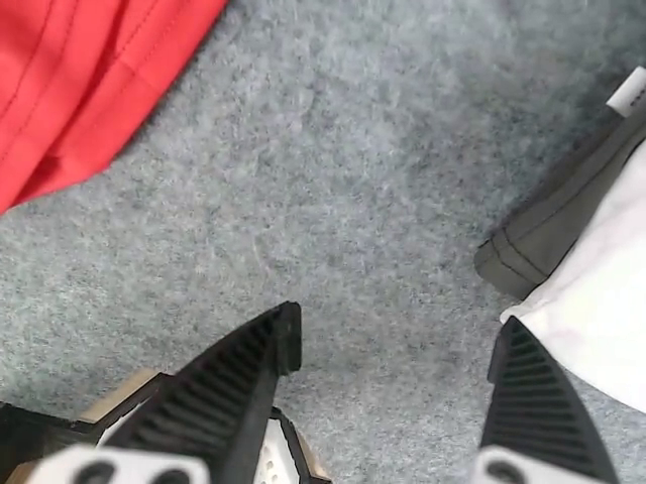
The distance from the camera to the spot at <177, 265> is 8 inches.
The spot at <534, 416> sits 3 inches from the camera.
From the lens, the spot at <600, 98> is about 6 inches away.
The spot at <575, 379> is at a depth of 9 inches.
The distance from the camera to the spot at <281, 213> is 7 inches.
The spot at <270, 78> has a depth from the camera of 6 inches.
